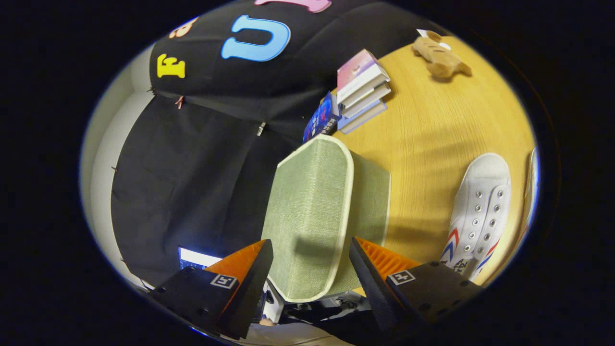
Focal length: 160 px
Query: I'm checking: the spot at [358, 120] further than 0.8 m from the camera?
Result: no
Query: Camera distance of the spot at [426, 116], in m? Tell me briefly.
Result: In this image, the depth of the spot at [426, 116] is roughly 0.23 m.
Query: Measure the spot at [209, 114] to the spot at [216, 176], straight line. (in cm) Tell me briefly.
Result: The real-world distance between the spot at [209, 114] and the spot at [216, 176] is approximately 59 cm.
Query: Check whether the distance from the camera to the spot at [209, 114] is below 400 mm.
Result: no
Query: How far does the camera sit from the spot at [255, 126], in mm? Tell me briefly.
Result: The depth of the spot at [255, 126] is 1051 mm.
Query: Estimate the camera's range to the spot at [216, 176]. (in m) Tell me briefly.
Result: Along the camera's viewing axis, the spot at [216, 176] is 0.92 m out.
